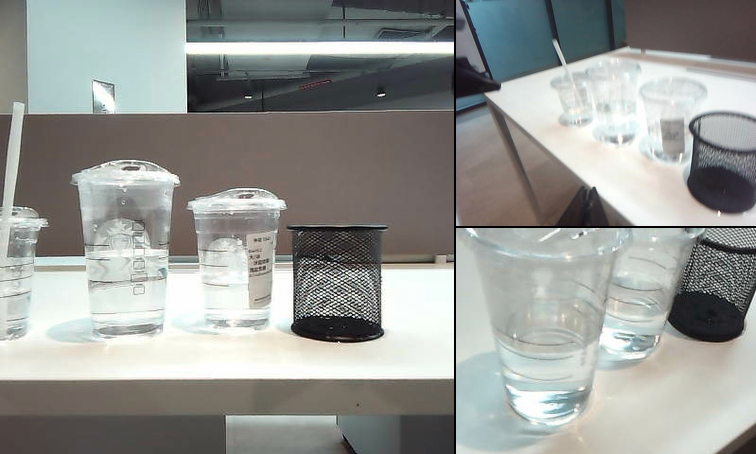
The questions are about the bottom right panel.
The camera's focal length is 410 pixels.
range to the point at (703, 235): 31.1cm
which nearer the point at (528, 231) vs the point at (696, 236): the point at (528, 231)
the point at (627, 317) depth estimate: 33.9cm
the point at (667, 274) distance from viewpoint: 31.5cm
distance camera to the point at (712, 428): 31.9cm
